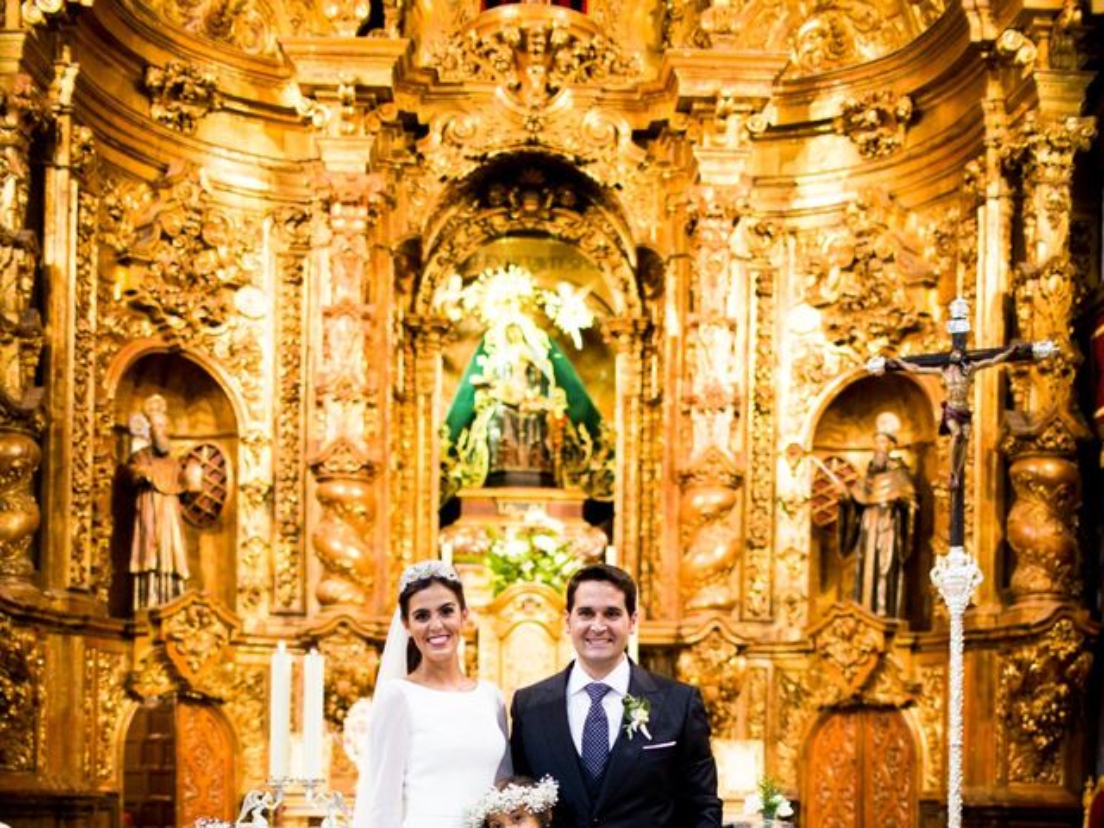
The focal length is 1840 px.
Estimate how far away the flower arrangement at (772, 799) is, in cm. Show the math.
Edge pixels: (744, 803), (792, 804)
Real size ≈ 29.1 cm
Size in the image = √((792 - 744)² + (804 - 803)²) = 48 px
Distance = focal length · real size / size in the image = 1840 · 29.1 / 48 = 1115.5 cm
